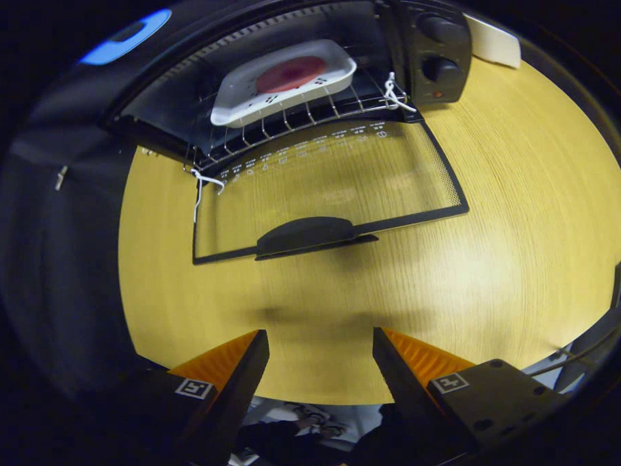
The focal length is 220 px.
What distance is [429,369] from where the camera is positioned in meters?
0.077

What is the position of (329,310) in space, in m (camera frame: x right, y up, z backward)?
(0.019, -0.086, -0.206)

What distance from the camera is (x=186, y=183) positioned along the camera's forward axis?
0.315m

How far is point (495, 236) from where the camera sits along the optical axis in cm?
16.2

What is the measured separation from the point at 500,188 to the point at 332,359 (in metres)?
0.271

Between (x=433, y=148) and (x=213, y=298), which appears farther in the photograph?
(x=213, y=298)

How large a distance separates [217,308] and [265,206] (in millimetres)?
160

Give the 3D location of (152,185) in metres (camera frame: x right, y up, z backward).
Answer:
(-0.318, 0.114, -0.361)

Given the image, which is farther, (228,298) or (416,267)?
(228,298)

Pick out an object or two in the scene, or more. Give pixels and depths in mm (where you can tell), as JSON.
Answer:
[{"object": "black toaster oven", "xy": [438, 57]}, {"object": "wooden table", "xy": [527, 214]}, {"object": "white tray", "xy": [281, 79], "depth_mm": 175}, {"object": "wire rack", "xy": [301, 117]}]

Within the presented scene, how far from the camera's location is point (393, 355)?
9.9 cm

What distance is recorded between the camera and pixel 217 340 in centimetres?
24.8

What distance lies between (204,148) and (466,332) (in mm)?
383

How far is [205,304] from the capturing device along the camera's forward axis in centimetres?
26.3

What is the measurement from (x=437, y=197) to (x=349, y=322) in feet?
0.537

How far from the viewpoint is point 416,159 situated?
20.3cm

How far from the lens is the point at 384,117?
0.211 m

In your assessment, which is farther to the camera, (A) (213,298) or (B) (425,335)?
(A) (213,298)
